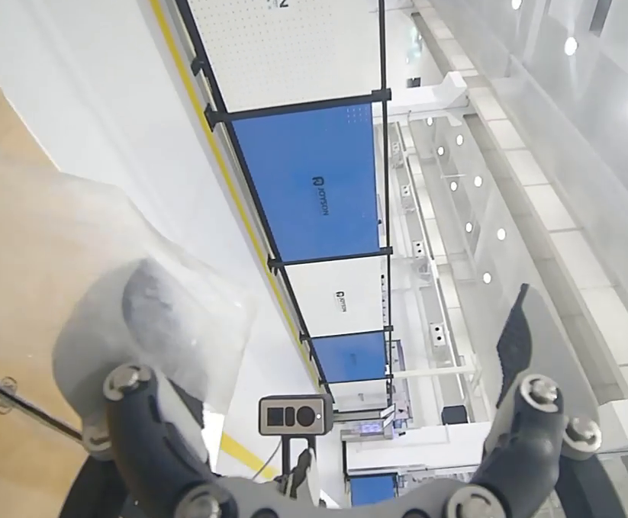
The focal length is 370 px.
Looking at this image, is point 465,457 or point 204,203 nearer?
point 204,203

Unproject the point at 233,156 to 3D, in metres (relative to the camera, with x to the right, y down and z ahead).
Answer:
(-0.597, -0.773, 2.792)

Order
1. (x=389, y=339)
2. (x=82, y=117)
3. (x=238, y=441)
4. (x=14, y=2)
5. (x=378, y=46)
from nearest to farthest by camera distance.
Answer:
1. (x=14, y=2)
2. (x=82, y=117)
3. (x=378, y=46)
4. (x=238, y=441)
5. (x=389, y=339)

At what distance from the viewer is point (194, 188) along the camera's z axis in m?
2.148

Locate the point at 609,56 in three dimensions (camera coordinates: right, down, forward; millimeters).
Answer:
(4496, -3126, 5107)

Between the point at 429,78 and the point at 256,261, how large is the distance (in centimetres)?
683.4

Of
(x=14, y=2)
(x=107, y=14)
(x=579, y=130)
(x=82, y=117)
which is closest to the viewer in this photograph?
(x=14, y=2)

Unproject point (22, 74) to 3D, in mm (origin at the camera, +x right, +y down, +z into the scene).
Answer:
(-858, -542, 1095)

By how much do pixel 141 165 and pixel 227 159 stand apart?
105.4 cm

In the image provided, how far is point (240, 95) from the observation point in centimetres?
234.1

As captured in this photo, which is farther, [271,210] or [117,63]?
[271,210]

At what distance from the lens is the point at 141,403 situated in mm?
78

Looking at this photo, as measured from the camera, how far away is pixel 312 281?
3750mm

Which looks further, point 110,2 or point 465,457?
point 465,457

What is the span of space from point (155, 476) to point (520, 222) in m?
8.302

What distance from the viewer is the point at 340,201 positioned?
296.3 cm

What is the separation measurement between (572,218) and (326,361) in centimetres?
531.1

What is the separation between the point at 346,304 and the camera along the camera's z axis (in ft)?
13.278

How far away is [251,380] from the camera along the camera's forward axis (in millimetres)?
2794

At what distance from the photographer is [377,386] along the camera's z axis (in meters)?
5.756

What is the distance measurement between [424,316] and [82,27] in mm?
7157

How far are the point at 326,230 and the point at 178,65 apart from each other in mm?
1655

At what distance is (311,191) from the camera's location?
9.493 feet
